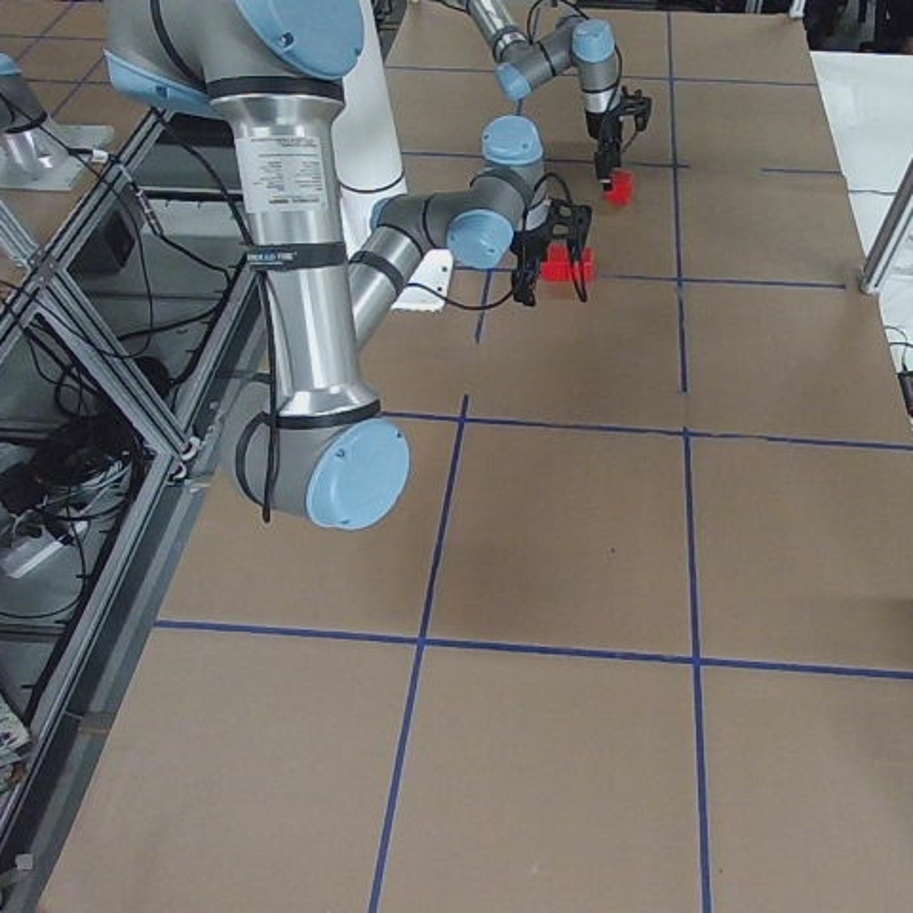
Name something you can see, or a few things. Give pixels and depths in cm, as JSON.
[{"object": "white power strip", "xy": [31, 554], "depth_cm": 187.2}]
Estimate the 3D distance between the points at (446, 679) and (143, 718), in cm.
41.2
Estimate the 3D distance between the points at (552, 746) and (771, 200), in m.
1.290
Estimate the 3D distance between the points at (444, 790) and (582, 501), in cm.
47.2
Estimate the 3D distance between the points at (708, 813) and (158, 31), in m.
1.027
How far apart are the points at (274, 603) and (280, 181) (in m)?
0.668
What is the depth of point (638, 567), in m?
1.089
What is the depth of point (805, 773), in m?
0.923
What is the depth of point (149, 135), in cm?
187.2
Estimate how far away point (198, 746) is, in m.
0.943
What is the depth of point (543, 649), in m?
1.016
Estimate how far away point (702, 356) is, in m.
1.344
